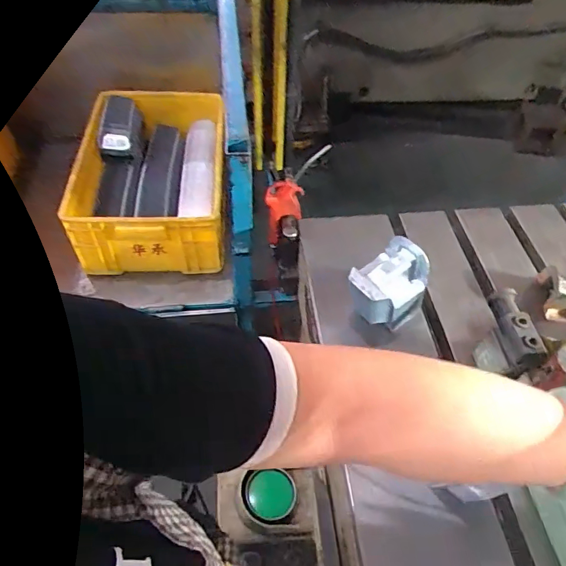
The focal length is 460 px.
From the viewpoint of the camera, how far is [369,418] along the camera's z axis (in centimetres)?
29.5

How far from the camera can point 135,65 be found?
1.234 metres

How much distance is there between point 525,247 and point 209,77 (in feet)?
2.828

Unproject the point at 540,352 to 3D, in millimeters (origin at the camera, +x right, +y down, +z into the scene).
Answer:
(309, 84, 554)

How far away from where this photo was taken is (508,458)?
29.5 cm

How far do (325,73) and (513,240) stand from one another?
147.0 cm

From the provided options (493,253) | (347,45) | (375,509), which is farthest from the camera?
(347,45)

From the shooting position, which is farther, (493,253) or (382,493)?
(493,253)

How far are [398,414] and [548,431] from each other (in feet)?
0.321

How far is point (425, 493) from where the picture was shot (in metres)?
0.545

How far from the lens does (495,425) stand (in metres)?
0.293

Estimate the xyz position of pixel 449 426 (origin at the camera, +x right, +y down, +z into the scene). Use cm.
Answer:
(10.5, 9.1, 29.1)

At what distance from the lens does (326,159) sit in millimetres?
2335

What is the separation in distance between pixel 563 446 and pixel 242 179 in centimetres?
56.4

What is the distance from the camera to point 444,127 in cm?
223.1

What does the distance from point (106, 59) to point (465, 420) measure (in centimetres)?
132.5

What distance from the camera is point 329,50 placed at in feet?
6.397

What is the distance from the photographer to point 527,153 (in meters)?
2.206

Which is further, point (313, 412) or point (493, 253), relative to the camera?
point (493, 253)

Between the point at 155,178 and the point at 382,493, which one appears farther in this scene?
the point at 155,178

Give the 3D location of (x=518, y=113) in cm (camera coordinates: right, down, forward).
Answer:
(107.6, -77.2, 210.5)

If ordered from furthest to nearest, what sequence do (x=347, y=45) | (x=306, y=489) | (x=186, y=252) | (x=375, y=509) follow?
(x=347, y=45), (x=186, y=252), (x=306, y=489), (x=375, y=509)

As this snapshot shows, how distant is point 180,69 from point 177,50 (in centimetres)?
6.1
